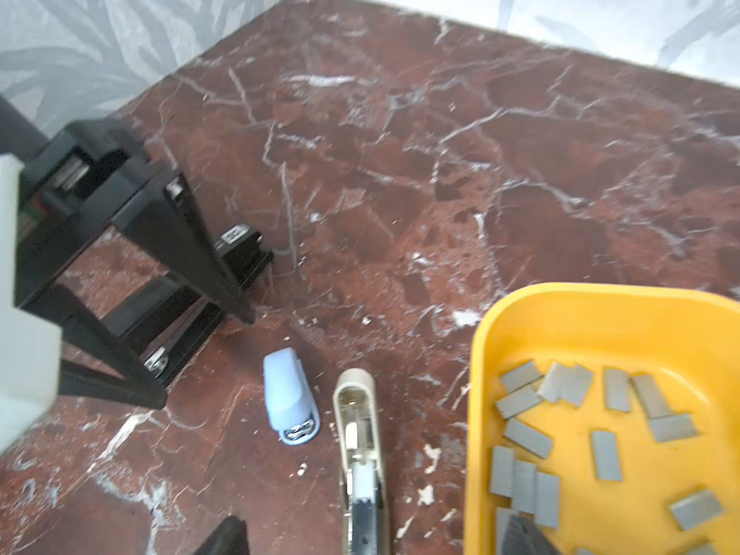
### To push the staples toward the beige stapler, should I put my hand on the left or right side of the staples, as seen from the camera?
right

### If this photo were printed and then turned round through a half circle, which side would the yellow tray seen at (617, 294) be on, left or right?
left

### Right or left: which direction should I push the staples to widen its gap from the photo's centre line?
right

